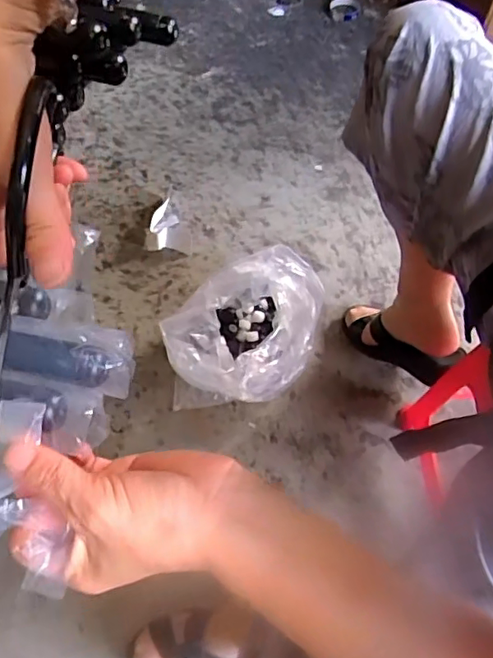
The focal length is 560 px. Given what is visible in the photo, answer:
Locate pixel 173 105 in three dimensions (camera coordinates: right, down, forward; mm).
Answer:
(-162, -497, 1251)

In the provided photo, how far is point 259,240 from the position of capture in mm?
1052

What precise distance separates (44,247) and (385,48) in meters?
0.477

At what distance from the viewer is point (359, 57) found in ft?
4.385

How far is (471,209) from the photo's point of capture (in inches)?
21.89

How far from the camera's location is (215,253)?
1041 mm

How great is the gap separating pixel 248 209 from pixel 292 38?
1.897 feet

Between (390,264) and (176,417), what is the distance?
475 millimetres

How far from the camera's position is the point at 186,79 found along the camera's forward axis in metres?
1.285

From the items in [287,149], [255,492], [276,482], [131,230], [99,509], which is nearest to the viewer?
[99,509]

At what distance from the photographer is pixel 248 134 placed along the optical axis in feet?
3.944

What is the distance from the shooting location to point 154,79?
4.182ft

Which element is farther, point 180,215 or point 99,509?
point 180,215

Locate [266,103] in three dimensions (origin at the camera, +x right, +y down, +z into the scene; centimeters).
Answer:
(4.5, -50.2, 125.0)

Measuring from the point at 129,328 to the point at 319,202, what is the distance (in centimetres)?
44.6

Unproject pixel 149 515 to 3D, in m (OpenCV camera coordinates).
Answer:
(-0.046, 0.088, 0.265)

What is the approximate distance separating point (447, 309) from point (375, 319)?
0.173 meters

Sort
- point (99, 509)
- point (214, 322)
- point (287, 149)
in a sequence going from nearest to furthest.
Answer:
point (99, 509), point (214, 322), point (287, 149)

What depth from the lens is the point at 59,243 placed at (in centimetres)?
25.1

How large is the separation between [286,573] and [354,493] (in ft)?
1.803

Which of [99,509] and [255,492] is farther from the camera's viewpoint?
[255,492]

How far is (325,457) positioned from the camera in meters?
0.838

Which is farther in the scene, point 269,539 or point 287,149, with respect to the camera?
point 287,149
